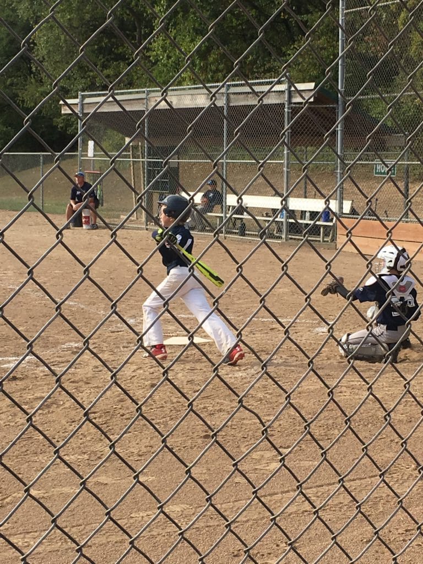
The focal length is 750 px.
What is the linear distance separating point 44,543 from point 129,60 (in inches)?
1444

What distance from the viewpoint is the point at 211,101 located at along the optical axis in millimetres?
2234

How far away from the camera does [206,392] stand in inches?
241

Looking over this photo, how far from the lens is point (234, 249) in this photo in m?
15.6

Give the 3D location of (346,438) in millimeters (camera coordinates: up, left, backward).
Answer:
(-1068, -925, -5105)

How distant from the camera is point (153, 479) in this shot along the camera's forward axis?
4406 mm

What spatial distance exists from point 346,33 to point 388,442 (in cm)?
314

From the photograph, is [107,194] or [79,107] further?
[107,194]

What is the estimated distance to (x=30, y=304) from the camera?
9742 millimetres

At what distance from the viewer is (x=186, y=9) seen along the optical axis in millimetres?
25266

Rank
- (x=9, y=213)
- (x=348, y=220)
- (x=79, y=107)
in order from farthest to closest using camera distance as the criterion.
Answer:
1. (x=9, y=213)
2. (x=79, y=107)
3. (x=348, y=220)

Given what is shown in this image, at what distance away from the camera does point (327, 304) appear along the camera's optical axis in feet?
32.4

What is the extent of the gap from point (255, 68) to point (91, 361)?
23619mm

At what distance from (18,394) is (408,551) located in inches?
138

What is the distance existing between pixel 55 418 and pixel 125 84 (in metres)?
33.9

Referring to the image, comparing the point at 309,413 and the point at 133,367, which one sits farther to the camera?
the point at 133,367

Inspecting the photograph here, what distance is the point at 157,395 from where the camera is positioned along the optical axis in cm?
607

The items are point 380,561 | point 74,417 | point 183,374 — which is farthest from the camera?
point 183,374

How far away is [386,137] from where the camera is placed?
1738 centimetres

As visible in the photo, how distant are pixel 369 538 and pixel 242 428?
173 centimetres

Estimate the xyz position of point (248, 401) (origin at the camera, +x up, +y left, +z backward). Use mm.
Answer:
(-940, -289, -5887)

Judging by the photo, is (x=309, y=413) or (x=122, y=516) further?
(x=309, y=413)

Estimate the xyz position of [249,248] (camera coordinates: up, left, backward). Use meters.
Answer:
(0.69, -0.78, -15.52)
